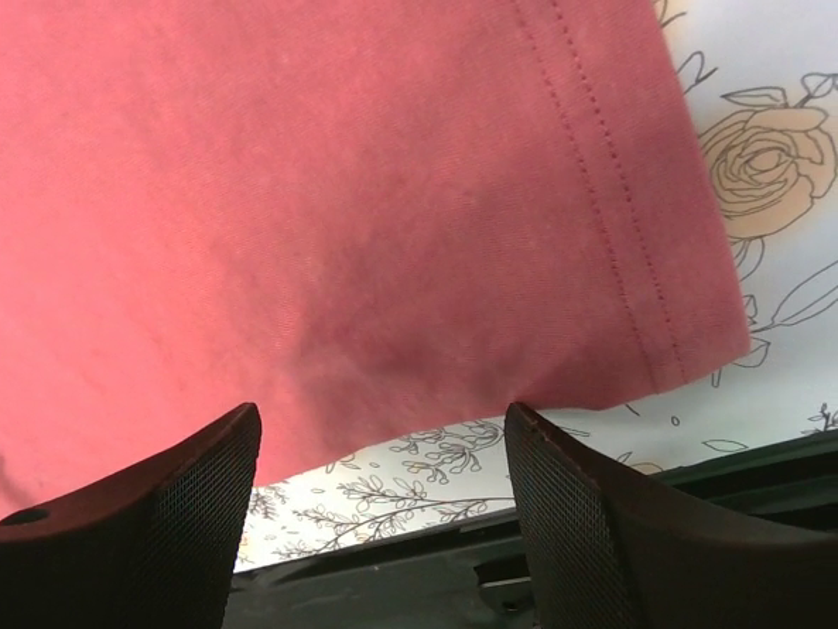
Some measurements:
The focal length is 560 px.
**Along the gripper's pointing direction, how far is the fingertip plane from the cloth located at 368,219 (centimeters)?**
around 2.5 centimetres

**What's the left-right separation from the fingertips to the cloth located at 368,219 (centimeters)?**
left: 0.3 centimetres

